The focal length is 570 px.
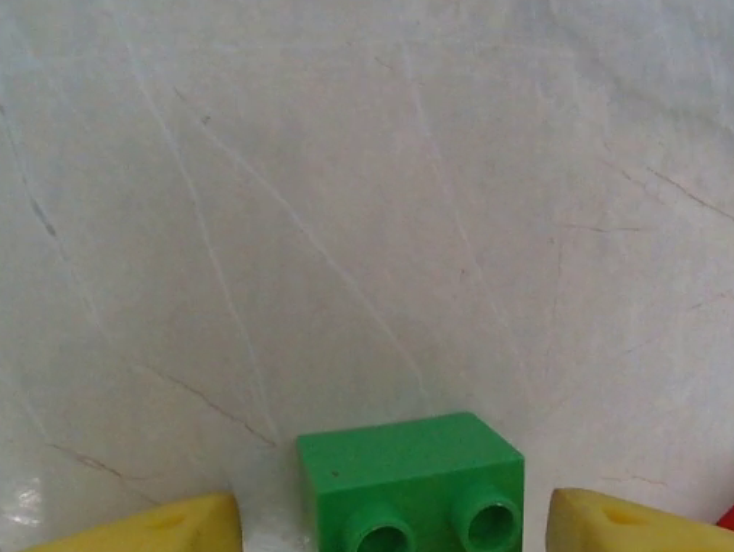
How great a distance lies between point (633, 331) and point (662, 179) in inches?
1.14

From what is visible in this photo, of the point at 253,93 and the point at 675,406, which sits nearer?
the point at 253,93

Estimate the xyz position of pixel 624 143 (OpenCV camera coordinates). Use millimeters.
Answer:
(46, -24, 101)

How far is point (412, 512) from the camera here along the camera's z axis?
0.08 metres

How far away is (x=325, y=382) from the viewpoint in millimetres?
93

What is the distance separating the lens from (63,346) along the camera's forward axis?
0.08m

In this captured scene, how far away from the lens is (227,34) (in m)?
0.08

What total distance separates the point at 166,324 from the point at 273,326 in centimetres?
1.6

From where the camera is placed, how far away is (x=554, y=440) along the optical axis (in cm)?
10.6

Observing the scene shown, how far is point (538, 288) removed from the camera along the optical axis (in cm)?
10.1

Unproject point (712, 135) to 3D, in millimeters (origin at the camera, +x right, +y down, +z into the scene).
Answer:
(66, -27, 106)

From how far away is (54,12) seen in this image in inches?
3.01

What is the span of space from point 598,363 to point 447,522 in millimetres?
46

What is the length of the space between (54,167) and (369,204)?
1.74 inches

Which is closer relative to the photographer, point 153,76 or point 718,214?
point 153,76

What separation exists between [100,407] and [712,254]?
11.3 centimetres

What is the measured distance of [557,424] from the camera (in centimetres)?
10.5

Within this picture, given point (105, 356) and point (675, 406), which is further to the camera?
point (675, 406)

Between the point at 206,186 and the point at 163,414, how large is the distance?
35 millimetres

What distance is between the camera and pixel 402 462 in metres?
0.08

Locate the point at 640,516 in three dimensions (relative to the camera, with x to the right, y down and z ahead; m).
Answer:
(0.038, 0.033, 0.075)
